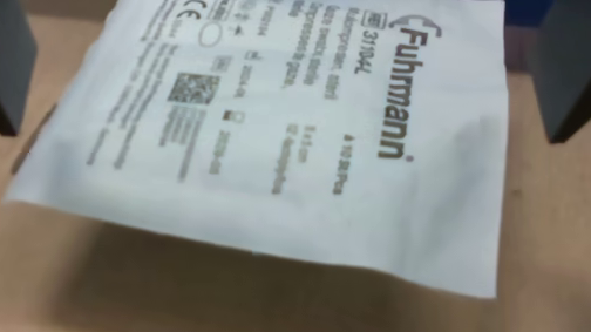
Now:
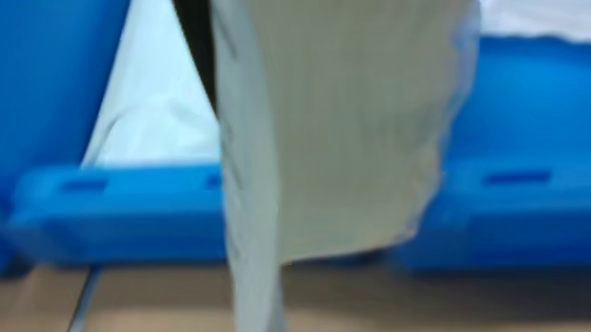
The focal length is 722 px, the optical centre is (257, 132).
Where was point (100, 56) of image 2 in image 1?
out of view
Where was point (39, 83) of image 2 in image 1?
out of view
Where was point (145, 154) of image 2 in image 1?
out of view
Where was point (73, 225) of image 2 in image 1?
out of view
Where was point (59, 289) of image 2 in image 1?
out of view
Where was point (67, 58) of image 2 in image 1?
out of view
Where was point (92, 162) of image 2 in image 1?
out of view
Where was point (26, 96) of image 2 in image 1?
out of view
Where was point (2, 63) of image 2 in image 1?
out of view
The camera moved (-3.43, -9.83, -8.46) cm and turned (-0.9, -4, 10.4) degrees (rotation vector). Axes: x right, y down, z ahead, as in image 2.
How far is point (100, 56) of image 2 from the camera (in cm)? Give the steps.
Match in image 1: out of view, so can't triangulate
Estimated depth ~ 36.5 cm
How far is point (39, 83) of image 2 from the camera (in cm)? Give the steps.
Match in image 1: out of view, so can't triangulate
Estimated depth ~ 31.1 cm
